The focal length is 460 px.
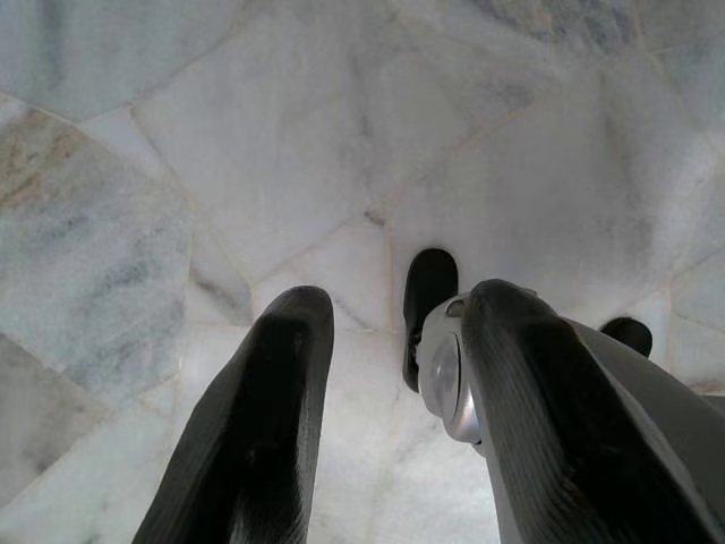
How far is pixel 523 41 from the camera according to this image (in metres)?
0.636

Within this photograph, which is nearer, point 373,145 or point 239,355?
point 239,355

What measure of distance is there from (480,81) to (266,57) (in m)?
0.300

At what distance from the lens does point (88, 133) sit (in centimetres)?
66.6

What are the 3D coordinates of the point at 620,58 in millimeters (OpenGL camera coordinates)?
(353, 292, -631)

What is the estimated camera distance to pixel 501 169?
2.088 feet

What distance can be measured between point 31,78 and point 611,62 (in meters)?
0.819

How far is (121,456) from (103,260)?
0.949ft

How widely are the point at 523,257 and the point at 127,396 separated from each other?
602 mm

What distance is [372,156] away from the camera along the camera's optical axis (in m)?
0.644

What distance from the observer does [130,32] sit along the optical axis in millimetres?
663

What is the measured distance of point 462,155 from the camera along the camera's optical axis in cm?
63.8

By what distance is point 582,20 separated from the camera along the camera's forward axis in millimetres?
633

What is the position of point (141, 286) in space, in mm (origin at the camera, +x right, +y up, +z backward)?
(-320, -21, -671)

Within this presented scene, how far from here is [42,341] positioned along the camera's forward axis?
684mm

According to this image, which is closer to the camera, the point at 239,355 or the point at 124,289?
the point at 239,355

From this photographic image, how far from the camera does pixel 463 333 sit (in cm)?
10.6

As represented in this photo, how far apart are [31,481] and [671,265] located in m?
0.973

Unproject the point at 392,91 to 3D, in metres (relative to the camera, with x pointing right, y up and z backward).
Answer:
(0.041, 0.250, -0.643)

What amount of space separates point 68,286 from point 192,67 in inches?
14.31
